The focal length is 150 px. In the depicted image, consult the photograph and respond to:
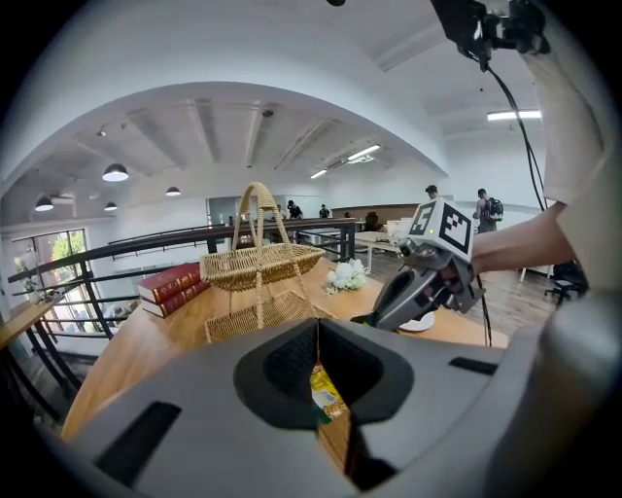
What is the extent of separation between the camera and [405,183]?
3879 millimetres

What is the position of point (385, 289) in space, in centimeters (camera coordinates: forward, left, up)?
(21.9, -11.6, -6.6)

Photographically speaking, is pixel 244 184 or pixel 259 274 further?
pixel 244 184

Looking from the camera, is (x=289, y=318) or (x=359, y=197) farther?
(x=359, y=197)

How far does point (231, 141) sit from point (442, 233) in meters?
5.236

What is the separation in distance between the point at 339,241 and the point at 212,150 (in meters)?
4.960

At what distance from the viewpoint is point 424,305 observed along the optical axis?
0.488 feet

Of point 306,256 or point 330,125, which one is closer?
point 306,256

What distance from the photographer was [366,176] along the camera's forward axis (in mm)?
4899

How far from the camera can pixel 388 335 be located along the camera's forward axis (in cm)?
7.3

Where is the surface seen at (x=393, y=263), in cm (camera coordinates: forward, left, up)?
(308.0, -179.7, -33.1)

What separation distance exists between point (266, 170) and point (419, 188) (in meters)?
5.400

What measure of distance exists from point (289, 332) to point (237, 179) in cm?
619.4

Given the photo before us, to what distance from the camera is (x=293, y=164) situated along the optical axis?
17.666 feet

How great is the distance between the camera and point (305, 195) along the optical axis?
585.6cm

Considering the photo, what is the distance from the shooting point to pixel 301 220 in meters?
1.221

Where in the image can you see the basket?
(263, 264)

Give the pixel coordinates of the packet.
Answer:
(325, 393)

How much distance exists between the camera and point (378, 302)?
206 mm
